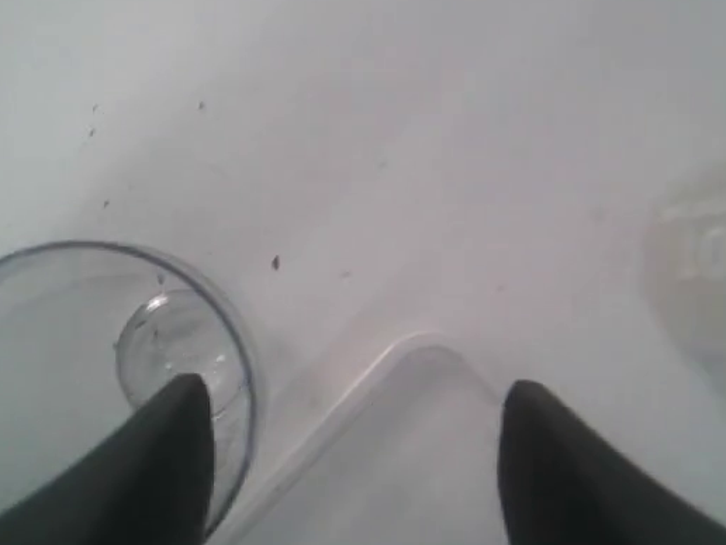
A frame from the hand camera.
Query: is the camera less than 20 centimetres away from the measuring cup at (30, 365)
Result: no
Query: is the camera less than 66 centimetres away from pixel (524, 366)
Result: yes
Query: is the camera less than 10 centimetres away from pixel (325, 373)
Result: no
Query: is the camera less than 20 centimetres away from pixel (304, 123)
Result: no
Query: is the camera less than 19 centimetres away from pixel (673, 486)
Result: no
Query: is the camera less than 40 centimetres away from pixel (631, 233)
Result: yes
